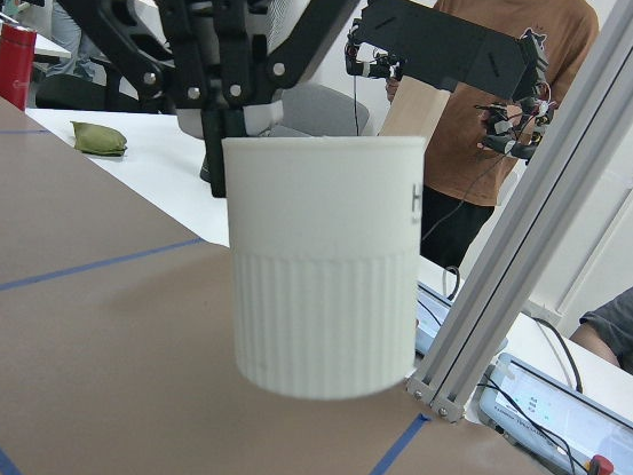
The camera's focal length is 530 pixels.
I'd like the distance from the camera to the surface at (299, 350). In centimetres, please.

16.1 cm

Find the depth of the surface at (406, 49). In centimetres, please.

119.3 cm

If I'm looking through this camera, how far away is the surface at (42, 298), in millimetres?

554 mm

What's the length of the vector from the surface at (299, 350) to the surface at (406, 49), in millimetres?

1149 mm

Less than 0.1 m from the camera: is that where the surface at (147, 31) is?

no

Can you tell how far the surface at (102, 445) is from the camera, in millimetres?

423 mm

